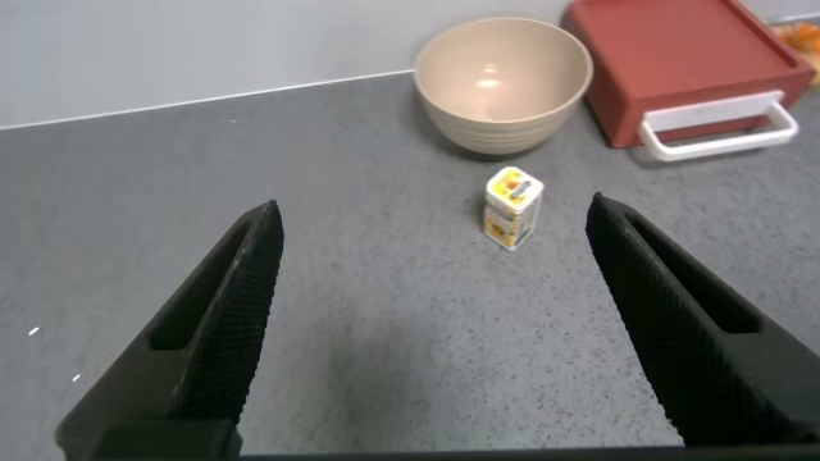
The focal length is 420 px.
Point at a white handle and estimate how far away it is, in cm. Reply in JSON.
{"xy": [756, 104], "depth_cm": 45.8}
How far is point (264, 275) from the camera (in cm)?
10.5
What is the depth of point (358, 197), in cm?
51.5
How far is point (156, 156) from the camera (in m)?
0.61
